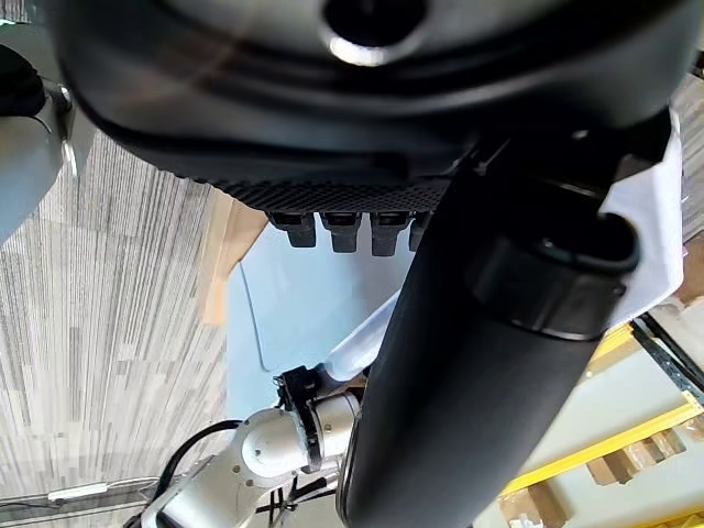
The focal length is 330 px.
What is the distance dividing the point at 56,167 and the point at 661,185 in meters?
0.378

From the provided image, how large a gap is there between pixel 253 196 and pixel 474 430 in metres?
0.072

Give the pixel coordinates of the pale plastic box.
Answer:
(293,314)

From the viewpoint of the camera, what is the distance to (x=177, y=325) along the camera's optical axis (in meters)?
0.844

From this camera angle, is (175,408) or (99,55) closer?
(99,55)

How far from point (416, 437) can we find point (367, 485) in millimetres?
25

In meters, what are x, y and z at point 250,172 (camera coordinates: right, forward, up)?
(-0.020, 0.057, 0.018)

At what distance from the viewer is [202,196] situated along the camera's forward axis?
619 mm

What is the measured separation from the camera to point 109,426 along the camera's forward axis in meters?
1.080

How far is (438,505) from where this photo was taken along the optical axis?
0.073 m

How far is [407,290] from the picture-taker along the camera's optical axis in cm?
6.2

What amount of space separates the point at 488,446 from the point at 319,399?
0.224 meters

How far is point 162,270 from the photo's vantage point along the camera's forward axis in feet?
2.324

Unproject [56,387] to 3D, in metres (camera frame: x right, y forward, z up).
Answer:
(-0.831, 0.874, -0.295)

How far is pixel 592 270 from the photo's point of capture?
0.044m

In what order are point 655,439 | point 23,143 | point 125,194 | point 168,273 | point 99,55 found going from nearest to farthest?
point 99,55 → point 23,143 → point 125,194 → point 168,273 → point 655,439

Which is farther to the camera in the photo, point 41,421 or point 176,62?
point 41,421

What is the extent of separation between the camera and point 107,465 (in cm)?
127.8
